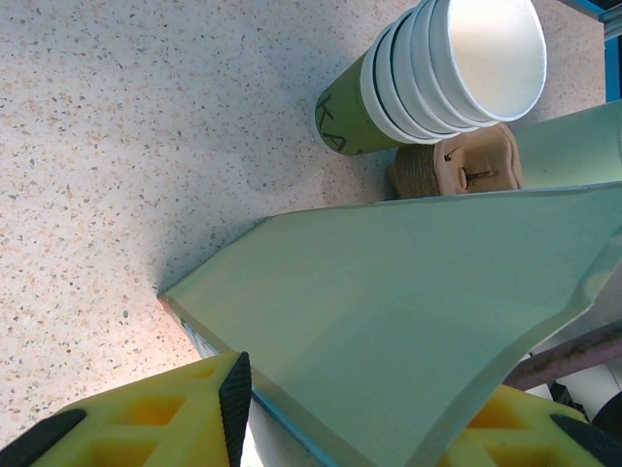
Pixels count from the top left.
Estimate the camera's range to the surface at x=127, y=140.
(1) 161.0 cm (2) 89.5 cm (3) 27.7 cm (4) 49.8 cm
3

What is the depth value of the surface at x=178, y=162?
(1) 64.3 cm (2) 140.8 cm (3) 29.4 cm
3

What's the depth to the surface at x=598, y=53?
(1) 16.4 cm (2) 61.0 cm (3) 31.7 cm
2

